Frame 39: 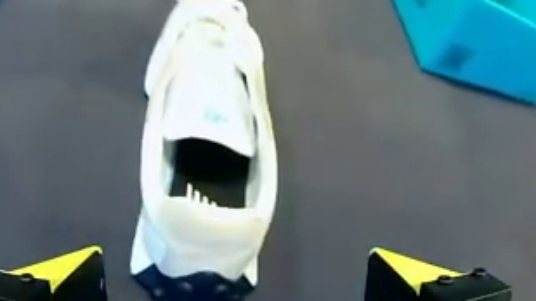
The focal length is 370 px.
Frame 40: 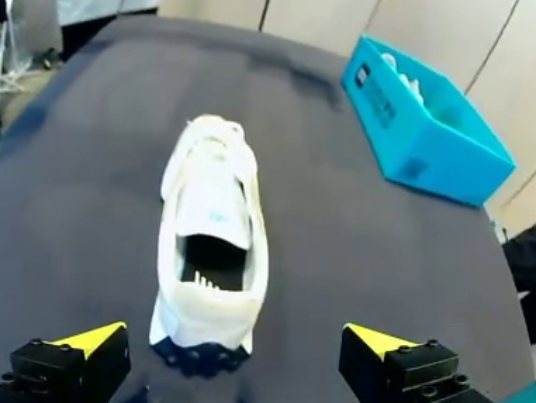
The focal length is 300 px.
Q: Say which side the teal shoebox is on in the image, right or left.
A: Right.
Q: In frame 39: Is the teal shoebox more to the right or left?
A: Right.
